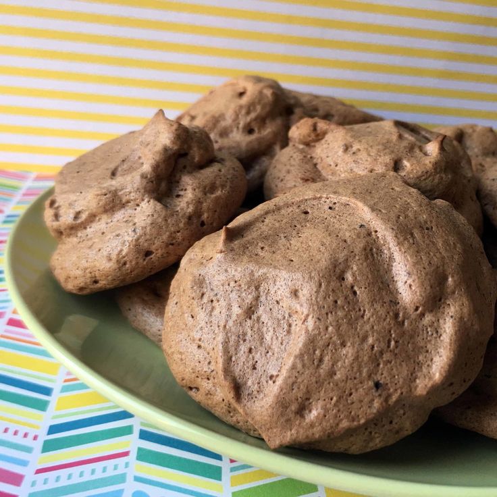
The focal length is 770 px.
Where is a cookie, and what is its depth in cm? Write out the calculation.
Location: (377, 155)
Endpoints: (278, 153), (471, 171)
Size in pixels = sqrt((471 - 278)**2 + (171 - 153)**2) = 194 px
Real size ~ 6.0 cm
Distance from the camera = focal length * real size / size in pixels = 770 * 6.0 / 194 = 23.8 cm
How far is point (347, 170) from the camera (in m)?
0.24
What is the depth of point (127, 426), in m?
0.23
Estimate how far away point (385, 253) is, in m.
0.20
